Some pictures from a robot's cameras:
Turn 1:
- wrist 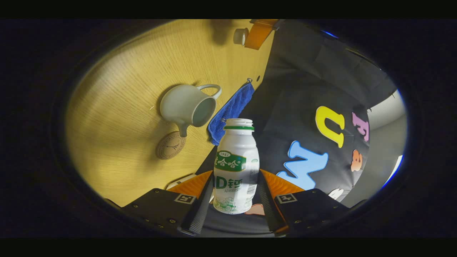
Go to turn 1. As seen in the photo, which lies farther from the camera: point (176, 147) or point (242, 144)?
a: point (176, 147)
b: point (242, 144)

a: point (176, 147)

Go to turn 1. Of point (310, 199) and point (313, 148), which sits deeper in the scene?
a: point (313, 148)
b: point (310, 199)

a: point (313, 148)

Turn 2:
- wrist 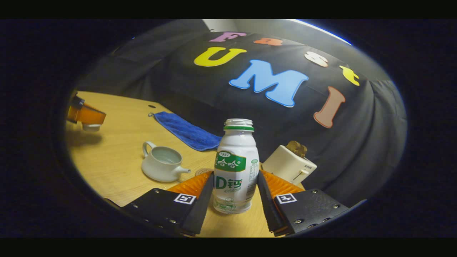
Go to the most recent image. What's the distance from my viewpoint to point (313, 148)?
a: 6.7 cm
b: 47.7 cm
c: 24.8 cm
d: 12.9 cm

b: 47.7 cm

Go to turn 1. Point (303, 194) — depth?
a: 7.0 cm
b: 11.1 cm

a: 7.0 cm

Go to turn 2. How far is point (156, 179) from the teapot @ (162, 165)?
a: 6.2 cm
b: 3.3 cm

b: 3.3 cm

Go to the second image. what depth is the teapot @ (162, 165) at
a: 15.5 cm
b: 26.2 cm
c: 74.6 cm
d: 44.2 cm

a: 15.5 cm

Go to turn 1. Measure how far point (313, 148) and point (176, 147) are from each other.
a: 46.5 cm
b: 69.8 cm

b: 69.8 cm

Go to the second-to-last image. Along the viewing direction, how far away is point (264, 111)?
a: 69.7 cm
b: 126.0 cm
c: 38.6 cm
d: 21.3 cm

a: 69.7 cm

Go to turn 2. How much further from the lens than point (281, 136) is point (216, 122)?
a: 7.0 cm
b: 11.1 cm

b: 11.1 cm

